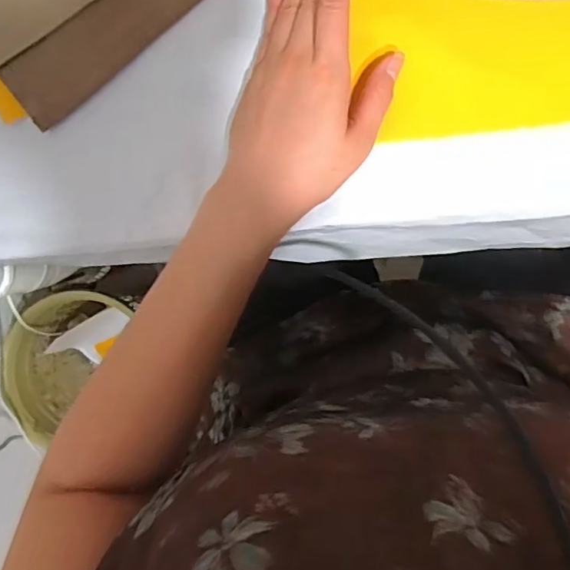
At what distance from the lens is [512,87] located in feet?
1.124

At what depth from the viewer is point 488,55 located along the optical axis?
0.337m

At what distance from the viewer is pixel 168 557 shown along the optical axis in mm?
238

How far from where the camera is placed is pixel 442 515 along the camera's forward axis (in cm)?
20.7

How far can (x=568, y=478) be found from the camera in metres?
0.210

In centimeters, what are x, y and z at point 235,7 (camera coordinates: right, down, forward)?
(-3.3, -18.3, 31.7)

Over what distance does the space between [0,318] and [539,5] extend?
85.1 cm

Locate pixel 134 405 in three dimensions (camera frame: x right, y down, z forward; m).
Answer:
(-0.090, 0.069, 0.335)

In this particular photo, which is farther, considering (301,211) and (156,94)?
(156,94)

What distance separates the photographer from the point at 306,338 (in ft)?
1.472

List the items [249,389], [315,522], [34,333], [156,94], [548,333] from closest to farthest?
[315,522], [156,94], [548,333], [249,389], [34,333]

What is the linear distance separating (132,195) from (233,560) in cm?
23.0

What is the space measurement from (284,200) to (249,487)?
144 millimetres

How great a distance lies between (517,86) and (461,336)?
19.7cm

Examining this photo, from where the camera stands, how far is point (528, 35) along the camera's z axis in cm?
32.7

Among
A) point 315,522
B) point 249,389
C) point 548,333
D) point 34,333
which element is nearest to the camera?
point 315,522

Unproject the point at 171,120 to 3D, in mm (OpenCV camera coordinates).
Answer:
(-75, -111, 333)

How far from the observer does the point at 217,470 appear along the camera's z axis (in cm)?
26.0

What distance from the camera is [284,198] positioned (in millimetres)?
292

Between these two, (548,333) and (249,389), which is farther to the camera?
(249,389)

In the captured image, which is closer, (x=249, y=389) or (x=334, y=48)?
(x=334, y=48)

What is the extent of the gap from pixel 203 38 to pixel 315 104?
104 mm

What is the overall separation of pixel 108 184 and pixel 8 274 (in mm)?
457
